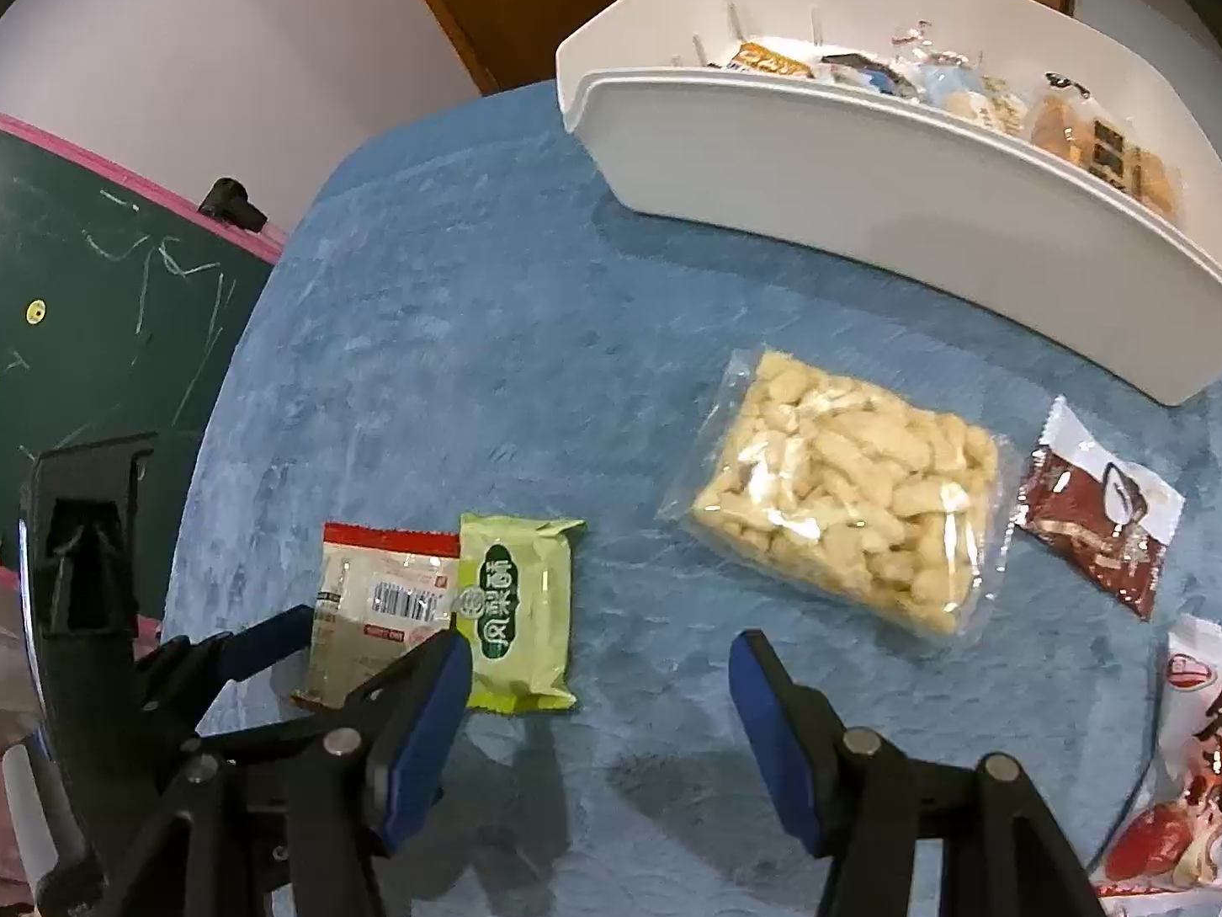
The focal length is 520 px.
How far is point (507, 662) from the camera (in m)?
0.159
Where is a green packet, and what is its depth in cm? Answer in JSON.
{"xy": [512, 561], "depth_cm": 16.9}
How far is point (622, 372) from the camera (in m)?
0.194
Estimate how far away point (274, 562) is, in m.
0.224
